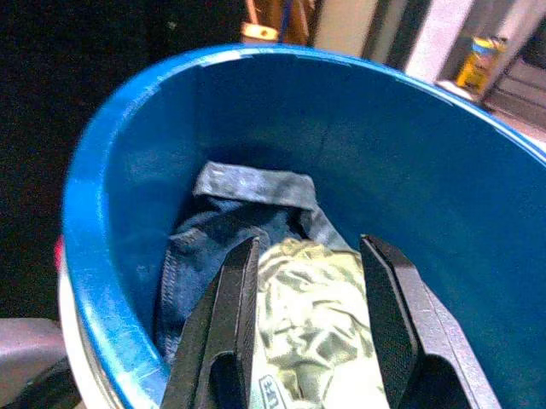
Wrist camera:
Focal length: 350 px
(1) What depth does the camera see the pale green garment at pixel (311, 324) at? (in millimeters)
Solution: Roughly 232 millimeters from the viewpoint.
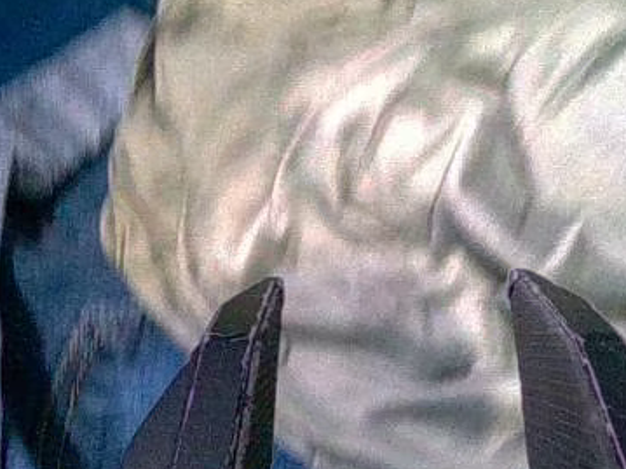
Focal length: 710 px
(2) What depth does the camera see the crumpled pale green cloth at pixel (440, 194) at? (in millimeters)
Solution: Roughly 173 millimeters from the viewpoint.
